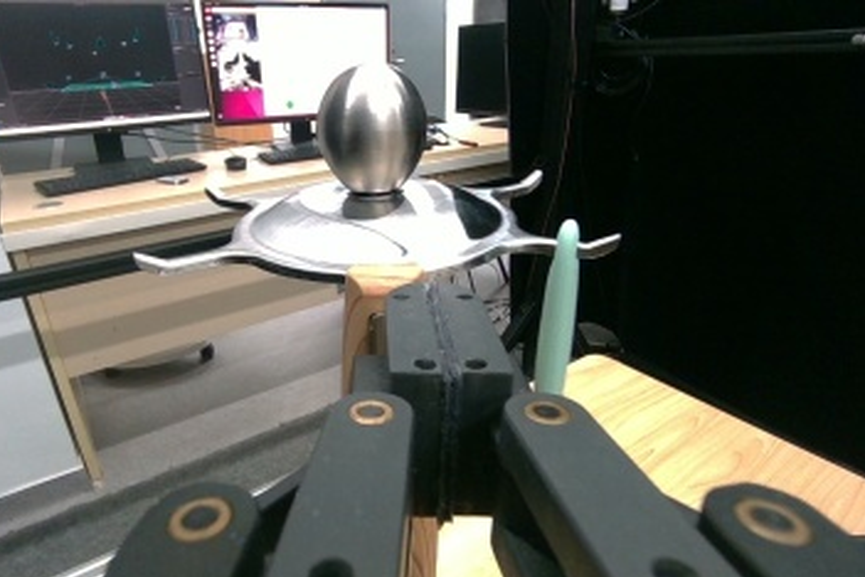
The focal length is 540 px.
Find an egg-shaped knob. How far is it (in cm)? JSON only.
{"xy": [370, 114], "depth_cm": 14.8}
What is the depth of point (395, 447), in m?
0.065
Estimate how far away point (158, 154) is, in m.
1.778
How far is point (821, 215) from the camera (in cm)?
117.7
